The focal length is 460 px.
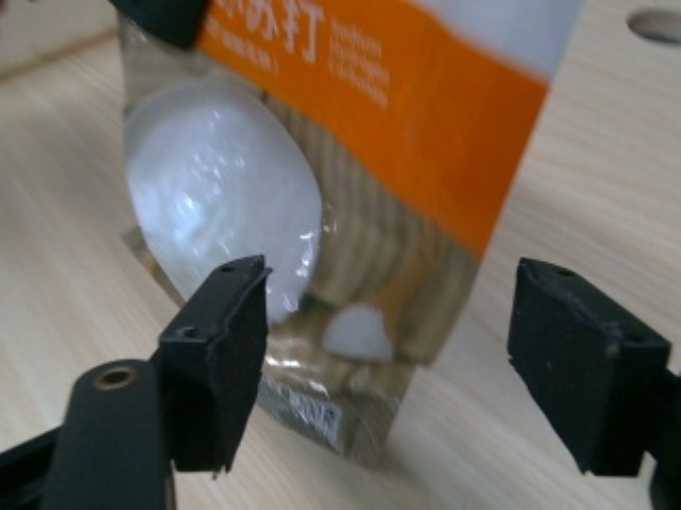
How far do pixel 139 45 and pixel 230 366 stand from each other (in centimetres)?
11.7

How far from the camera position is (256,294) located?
0.087m

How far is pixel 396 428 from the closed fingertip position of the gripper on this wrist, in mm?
73

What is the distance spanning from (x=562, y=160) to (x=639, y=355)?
19.1 cm

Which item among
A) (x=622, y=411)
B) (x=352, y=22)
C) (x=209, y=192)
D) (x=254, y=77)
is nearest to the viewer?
(x=622, y=411)

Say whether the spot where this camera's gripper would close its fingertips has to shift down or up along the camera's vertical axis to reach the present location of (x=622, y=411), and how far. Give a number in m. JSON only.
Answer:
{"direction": "down", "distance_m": 0.017}

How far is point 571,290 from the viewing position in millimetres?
83

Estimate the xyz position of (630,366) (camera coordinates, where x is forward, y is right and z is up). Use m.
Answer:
(0.067, 0.043, -0.016)

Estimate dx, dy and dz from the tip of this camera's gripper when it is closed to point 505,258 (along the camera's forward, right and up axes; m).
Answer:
(0.088, 0.062, 0.005)

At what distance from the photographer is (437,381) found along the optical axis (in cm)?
17.0

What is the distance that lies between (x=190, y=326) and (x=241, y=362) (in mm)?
13

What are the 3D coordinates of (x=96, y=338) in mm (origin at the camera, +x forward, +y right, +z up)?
(191, -100, -35)

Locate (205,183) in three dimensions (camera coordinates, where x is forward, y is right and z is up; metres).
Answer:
(0.149, -0.043, 0.023)

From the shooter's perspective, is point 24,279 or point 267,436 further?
point 24,279

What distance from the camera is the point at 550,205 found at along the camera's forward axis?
216mm

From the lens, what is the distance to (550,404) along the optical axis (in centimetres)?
8.6

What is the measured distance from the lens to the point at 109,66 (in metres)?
0.316

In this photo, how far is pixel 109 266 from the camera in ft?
0.699

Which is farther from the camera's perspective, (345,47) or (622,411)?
(345,47)

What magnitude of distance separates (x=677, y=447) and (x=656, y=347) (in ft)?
0.046

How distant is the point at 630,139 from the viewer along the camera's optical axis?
0.784ft

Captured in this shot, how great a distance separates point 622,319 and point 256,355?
0.063 m

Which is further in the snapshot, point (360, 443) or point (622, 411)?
point (360, 443)

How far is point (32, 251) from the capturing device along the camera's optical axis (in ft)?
0.728

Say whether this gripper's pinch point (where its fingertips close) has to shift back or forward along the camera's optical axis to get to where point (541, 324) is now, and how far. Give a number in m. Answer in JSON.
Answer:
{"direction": "back", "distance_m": 0.025}

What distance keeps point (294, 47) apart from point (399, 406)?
0.117 metres

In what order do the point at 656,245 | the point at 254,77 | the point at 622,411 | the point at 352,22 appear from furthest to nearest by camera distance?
the point at 656,245 > the point at 254,77 > the point at 352,22 > the point at 622,411
